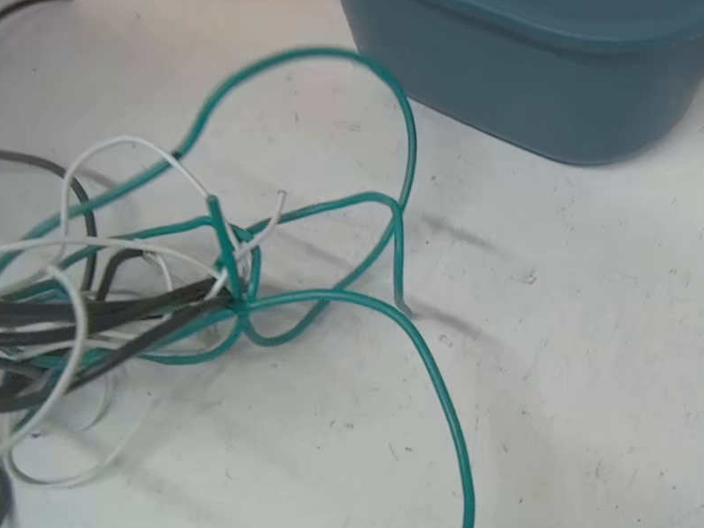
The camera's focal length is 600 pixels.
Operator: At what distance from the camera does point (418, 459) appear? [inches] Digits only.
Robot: 7.7
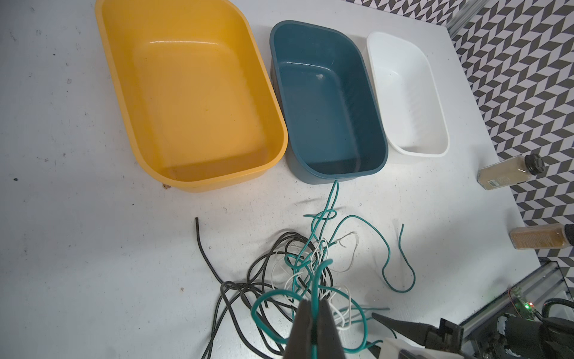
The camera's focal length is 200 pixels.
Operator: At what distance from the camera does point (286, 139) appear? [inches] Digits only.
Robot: 10.6
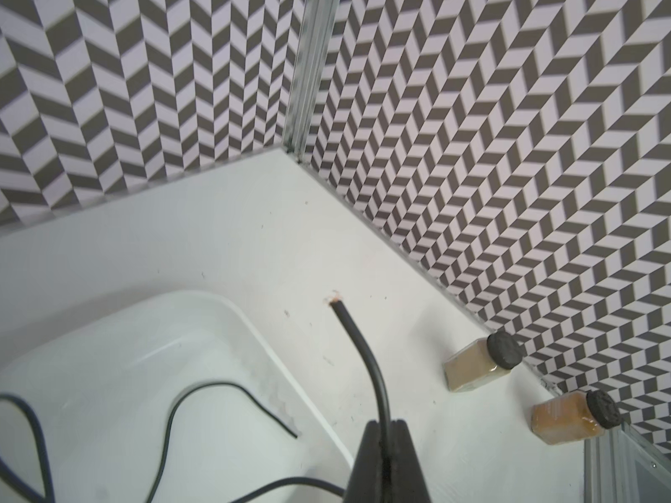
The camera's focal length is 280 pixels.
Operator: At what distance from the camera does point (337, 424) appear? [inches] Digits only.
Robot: 11.4
